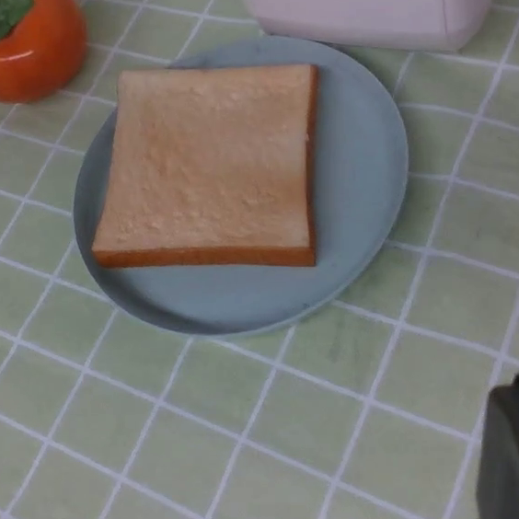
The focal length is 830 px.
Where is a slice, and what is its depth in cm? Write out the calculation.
Position in the image: (207, 205)
Edges: (110, 167), (311, 165)
Size in pixels = √((311 − 110)² + (167 − 165)²) = 201 px
True size ≈ 11.3 cm
Distance from the camera = focal length × true size / size in pixels = 830 × 11.3 / 201 = 46.7 cm
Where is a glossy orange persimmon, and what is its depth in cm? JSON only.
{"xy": [15, 26], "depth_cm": 51.3}
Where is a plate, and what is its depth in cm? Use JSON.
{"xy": [224, 300], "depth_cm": 43.8}
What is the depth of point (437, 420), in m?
0.376
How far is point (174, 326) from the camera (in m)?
0.430
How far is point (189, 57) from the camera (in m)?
0.507
